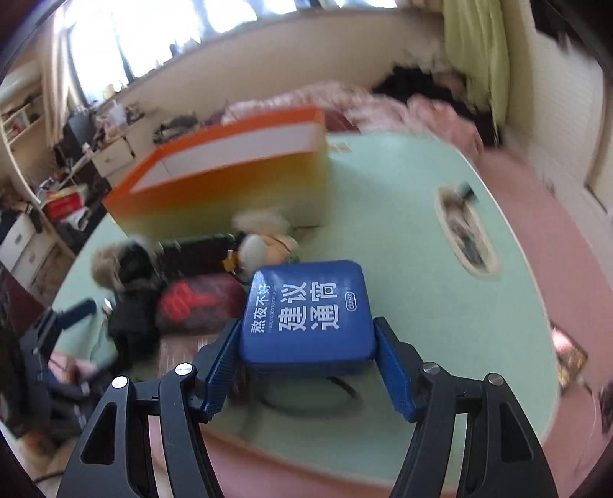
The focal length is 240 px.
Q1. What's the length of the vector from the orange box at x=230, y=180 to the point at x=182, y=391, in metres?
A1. 0.186 metres.

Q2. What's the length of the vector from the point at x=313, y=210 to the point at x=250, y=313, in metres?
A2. 0.143 metres.

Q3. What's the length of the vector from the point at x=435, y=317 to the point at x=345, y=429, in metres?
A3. 0.105 metres.

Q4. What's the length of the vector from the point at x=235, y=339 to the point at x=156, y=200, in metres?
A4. 0.212 metres.

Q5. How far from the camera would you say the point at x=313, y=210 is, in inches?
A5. 9.0 inches.

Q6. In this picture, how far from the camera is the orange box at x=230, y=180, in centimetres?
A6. 20.2 centimetres.

